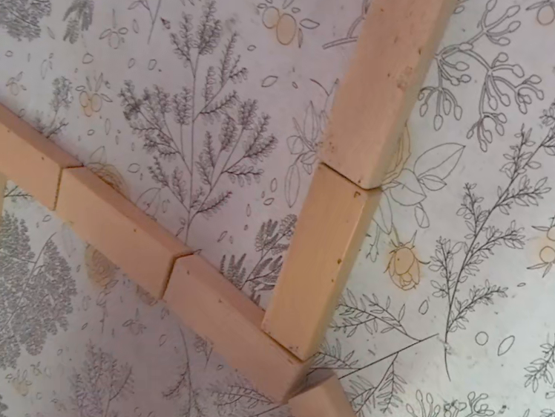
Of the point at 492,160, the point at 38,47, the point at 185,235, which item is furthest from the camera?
the point at 38,47

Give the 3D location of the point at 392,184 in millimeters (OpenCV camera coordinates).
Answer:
(54, -11, 231)

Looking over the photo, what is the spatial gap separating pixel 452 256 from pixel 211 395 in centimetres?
17.9

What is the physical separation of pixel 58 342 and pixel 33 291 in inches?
1.46

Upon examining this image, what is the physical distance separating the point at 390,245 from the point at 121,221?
0.530 feet

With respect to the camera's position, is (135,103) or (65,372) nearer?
(135,103)

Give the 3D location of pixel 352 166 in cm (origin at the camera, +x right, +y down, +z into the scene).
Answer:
(3.5, -1.8, 22.6)

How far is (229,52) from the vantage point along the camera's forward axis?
0.912ft

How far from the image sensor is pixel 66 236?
1.246ft

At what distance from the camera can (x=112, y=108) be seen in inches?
13.16

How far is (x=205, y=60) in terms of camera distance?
0.288 metres

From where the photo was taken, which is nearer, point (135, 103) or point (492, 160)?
point (492, 160)

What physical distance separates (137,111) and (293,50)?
0.108 metres

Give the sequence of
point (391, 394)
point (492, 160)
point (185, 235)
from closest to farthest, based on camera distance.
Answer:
point (492, 160)
point (391, 394)
point (185, 235)

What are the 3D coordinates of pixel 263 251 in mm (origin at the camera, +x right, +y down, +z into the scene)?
(-5, 22, 282)

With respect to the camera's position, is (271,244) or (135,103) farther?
(135,103)

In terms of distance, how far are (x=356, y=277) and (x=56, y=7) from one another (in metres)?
0.233

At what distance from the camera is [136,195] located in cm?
33.4

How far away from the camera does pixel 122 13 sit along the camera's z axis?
318mm

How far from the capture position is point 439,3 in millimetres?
193

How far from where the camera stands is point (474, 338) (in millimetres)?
213

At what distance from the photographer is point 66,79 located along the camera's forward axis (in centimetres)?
35.4

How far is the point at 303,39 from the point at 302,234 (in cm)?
8.6
